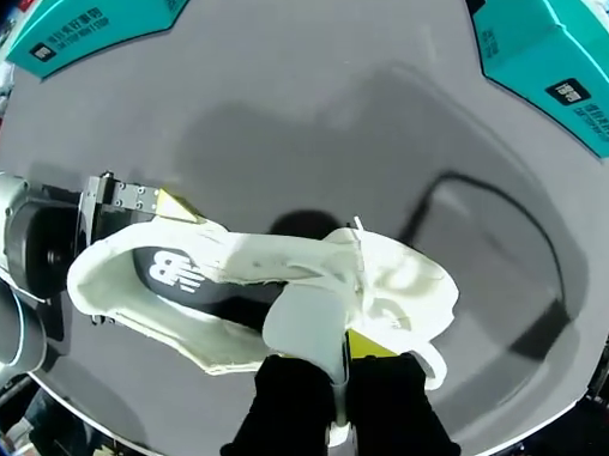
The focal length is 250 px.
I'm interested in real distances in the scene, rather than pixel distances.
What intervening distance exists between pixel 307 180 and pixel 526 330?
1.171ft

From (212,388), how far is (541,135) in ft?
1.753

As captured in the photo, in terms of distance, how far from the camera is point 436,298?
174mm

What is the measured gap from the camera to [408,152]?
8.78 inches

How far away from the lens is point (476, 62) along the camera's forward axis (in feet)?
0.714

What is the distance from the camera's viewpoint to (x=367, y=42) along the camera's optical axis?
0.715 ft

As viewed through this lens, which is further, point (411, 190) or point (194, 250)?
point (411, 190)

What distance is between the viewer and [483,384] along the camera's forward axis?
233 millimetres

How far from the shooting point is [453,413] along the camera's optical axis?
0.234 meters

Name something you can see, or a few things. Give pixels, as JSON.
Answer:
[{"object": "white tongue", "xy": [309, 322]}]

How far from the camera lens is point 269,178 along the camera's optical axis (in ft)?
0.732

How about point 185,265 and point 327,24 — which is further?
point 327,24

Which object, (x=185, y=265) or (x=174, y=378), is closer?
(x=185, y=265)

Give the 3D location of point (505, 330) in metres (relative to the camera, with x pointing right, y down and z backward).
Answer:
(0.254, 0.132, -0.230)

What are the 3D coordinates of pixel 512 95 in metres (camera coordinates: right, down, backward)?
(0.268, -0.187, -0.219)

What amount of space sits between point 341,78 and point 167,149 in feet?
0.608

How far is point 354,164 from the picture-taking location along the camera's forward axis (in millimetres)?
223

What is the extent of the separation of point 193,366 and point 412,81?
38.6 cm
